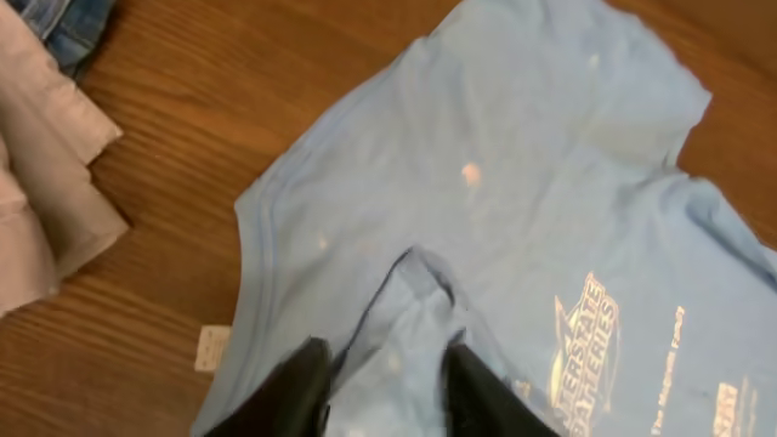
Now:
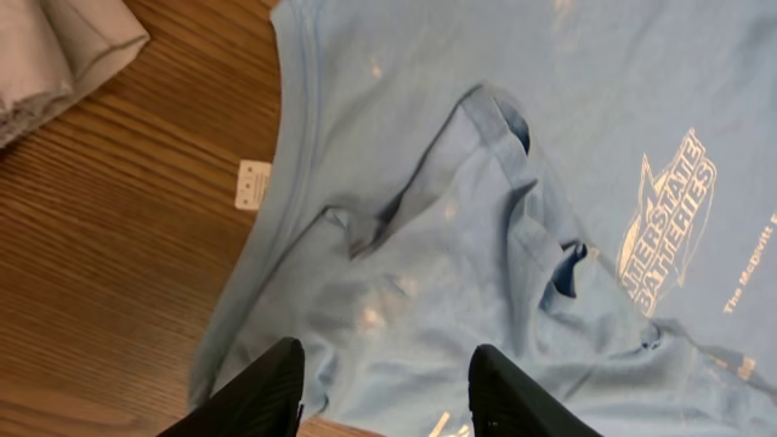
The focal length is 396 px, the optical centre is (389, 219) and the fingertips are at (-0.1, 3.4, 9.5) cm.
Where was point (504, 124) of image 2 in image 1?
[433, 281]
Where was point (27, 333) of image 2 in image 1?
out of view
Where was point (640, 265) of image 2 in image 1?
[569, 395]
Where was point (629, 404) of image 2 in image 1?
out of view
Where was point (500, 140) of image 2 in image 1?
[431, 294]
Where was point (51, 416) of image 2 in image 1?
out of view
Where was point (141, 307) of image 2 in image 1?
out of view
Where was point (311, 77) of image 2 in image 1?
[267, 252]
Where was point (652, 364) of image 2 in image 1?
out of view
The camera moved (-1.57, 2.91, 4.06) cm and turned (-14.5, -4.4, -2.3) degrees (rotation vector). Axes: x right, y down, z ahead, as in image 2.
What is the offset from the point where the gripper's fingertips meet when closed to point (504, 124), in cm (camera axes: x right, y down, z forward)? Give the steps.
Match in image 1: (433, 281)
Lens distortion: small
Corrected for the turn = (433, 281) rotated by (14.5, 4.4, 2.3) degrees = (463, 183)
Parallax in y = 183 - 124 = 59 px
Pixels from centre = 183 - 219 = -36 px
Depth = (focal length · move down - pixels from centre · move ahead) / parallax = (396 · 2.91 - (-36) · 4.06) / 59 = (1152.36 - (-146.16)) / 59 = 1298.52 / 59 = 22.0 cm
Right of the camera = (x - centre x) · depth / focal length = (504 - 389) · 22.0 / 396 = 6.4 cm
Down from the camera = (y - centre y) · depth / focal length = (124 - 219) · 22.0 / 396 = -5.3 cm
Offset = (right, down, depth) - fingertips = (6.4, -5.3, 22.0) - (-0.1, 3.4, 9.5) = (6.5, -8.7, 12.5) cm
Would closing now pinch that exact spot? no
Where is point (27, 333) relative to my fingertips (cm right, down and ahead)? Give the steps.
Match in image 1: out of view, so can't triangulate
Depth by eye ≈ 20.8 cm
Right of the camera ≈ -19.3 cm
Down from the camera ≈ 6.0 cm
Offset = (right, down, depth) - fingertips = (-19.3, 6.0, 20.8) - (-0.1, 3.4, 9.5) = (-19.2, 2.6, 11.3) cm
Would closing now pinch that exact spot? no
